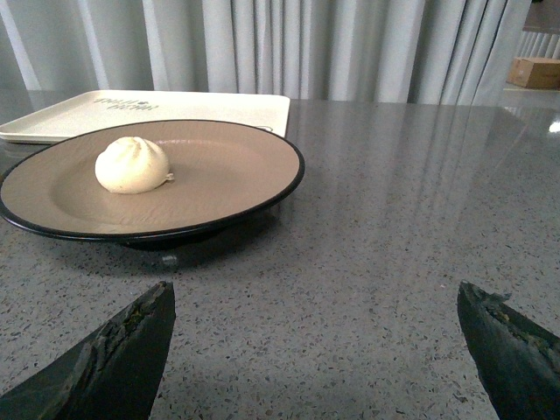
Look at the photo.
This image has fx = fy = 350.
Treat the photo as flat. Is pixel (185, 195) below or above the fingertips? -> above
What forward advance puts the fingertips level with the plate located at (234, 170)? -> 22.4 cm
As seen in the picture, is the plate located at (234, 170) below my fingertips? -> no
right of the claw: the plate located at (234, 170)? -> no
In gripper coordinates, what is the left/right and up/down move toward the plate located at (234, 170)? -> left 5.2 cm, then down 5.6 cm
